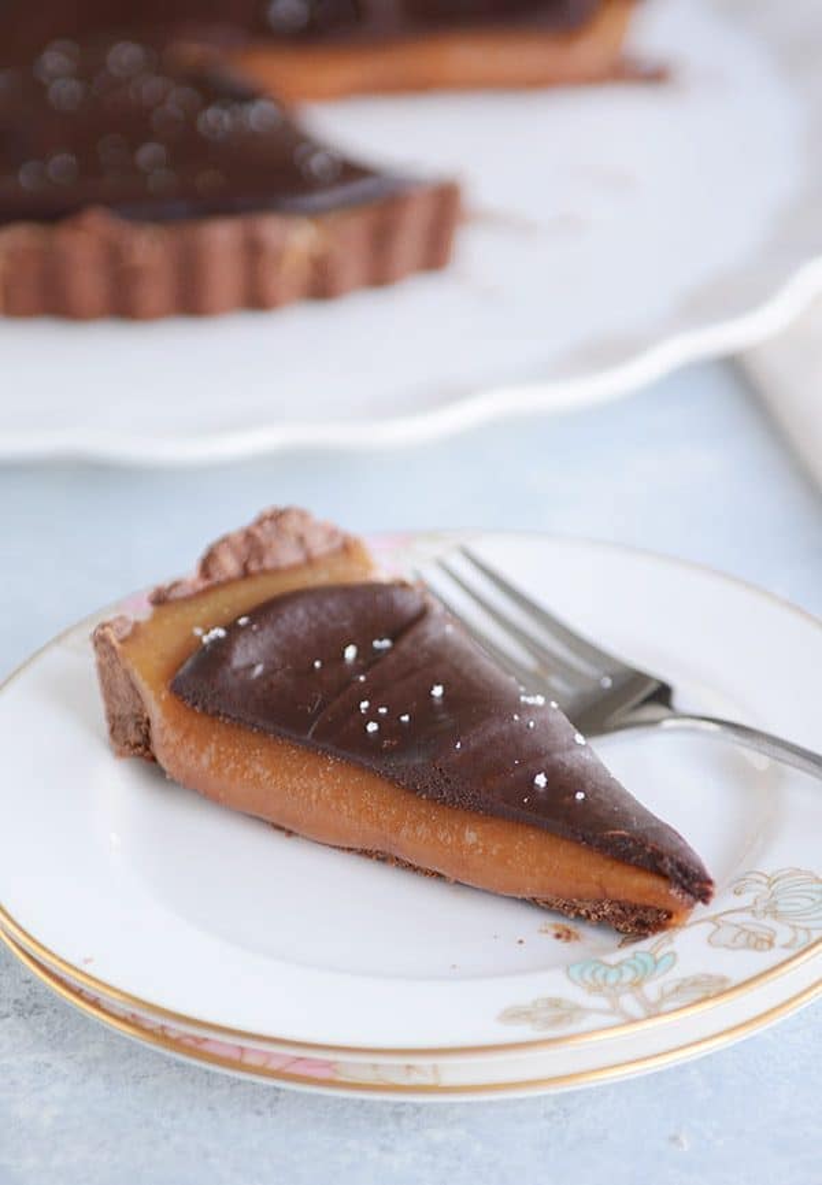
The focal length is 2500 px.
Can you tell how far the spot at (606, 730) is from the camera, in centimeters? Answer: 40.9 centimeters
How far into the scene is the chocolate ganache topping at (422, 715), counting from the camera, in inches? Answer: 15.6 inches
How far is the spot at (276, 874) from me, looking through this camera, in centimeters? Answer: 38.7 centimeters
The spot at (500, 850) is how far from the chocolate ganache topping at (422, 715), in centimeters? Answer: 2.8 centimeters
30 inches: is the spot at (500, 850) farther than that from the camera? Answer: No
